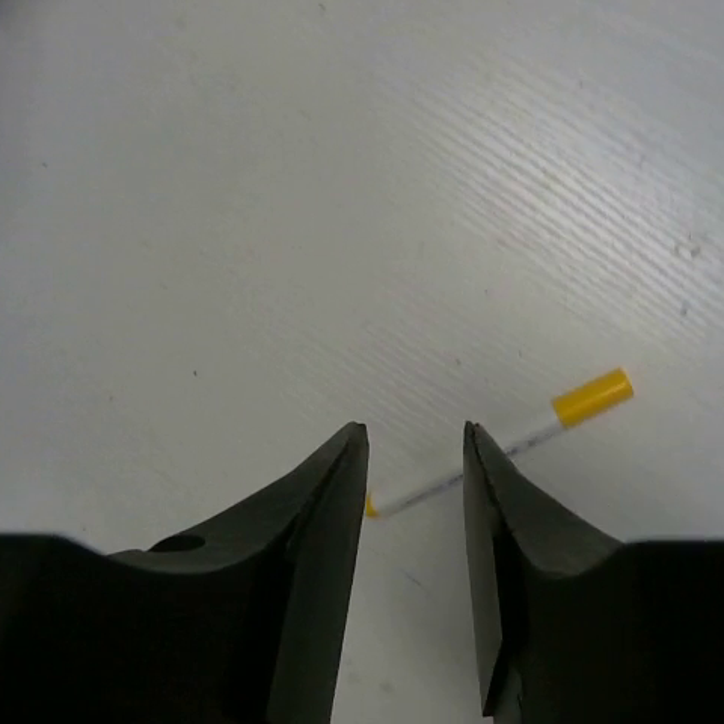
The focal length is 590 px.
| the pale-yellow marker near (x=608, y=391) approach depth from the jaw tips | 5.8 centimetres |
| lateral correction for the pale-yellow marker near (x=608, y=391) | 7.2 centimetres right |
